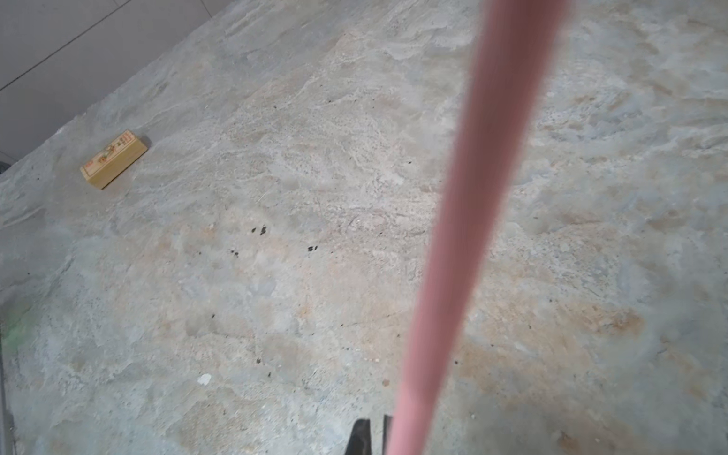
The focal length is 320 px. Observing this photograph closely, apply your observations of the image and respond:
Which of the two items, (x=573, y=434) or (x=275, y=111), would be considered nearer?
(x=573, y=434)

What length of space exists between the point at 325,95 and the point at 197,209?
5.95 inches

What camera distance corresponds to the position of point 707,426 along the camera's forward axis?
0.399 feet

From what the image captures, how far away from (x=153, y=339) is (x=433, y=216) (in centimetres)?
21.3

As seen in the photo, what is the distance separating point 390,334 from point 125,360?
0.630 ft

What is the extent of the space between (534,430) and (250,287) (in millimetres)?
189

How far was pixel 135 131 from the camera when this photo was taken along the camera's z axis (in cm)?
37.7

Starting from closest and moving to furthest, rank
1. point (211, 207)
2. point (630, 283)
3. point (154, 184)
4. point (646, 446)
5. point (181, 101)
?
point (646, 446) < point (630, 283) < point (211, 207) < point (154, 184) < point (181, 101)

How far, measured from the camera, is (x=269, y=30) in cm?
40.7

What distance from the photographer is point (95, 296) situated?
265mm

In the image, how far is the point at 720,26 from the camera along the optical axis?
0.735ft

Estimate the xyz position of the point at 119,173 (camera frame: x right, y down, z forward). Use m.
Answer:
(-0.250, -0.050, 0.342)

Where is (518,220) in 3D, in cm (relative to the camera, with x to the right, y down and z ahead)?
(9.6, -0.3, 19.3)

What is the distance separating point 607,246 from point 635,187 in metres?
0.042

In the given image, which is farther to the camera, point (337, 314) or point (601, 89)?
point (601, 89)

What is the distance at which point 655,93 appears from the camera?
21.1 cm

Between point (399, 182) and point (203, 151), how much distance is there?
0.206m

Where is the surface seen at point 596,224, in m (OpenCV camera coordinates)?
(0.135, -0.001, 0.178)

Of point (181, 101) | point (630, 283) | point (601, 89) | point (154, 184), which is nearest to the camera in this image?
point (630, 283)

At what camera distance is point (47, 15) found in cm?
42.6

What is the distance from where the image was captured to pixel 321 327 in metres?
0.194

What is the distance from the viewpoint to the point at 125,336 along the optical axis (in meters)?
0.236
